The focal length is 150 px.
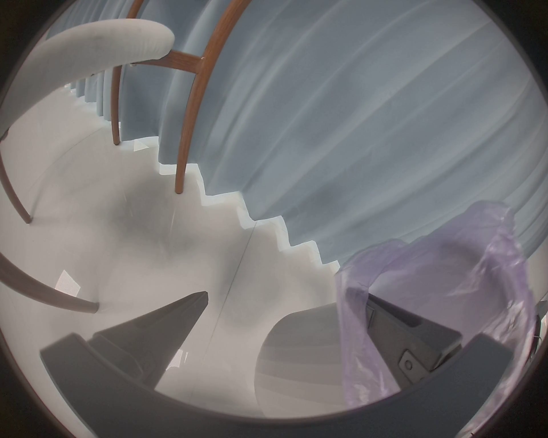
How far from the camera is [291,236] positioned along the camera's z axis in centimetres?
62.4

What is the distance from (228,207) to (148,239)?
0.299 m

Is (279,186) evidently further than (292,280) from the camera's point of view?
No

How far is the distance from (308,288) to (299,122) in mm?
621

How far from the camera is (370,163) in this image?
1.166 feet

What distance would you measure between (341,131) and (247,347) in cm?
62.0

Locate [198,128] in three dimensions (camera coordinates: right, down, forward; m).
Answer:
(-0.216, -0.263, 0.356)

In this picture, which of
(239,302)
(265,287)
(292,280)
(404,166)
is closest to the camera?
(404,166)

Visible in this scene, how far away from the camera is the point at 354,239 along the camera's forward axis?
1.803 ft

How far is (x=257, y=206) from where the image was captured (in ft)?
1.708

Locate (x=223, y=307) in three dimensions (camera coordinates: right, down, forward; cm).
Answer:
(-14.5, 25.2, 37.1)

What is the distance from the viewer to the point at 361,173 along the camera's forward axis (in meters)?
0.380

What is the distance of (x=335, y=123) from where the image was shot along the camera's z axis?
0.276 meters

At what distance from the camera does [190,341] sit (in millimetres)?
289

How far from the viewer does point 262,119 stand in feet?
0.998

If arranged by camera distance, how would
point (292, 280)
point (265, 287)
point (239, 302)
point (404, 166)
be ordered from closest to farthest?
point (404, 166) < point (239, 302) < point (265, 287) < point (292, 280)

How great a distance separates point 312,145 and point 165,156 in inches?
18.53

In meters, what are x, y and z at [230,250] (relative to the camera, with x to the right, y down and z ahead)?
(-0.143, 0.101, 0.472)

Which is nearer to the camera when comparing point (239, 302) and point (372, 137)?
point (372, 137)

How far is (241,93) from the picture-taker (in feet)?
0.895

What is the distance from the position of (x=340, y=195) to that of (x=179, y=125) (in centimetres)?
52.6

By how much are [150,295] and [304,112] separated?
0.611m

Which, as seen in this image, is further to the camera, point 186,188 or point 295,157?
point 186,188
